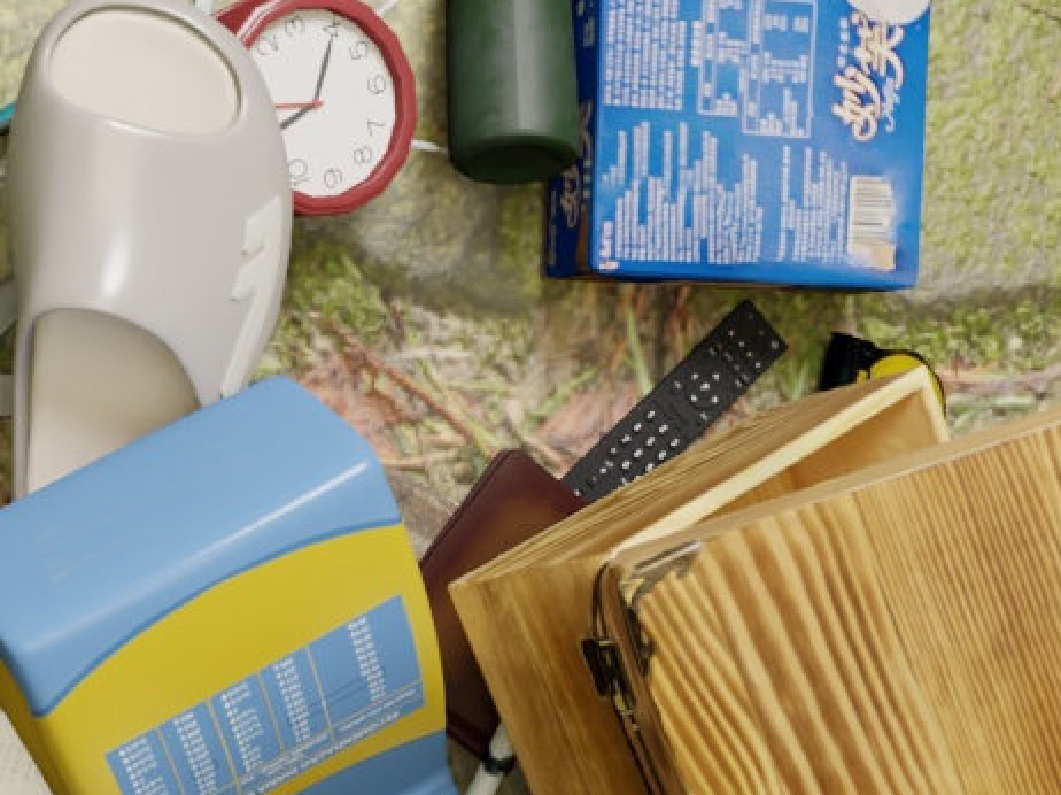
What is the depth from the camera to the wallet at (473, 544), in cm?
90.1
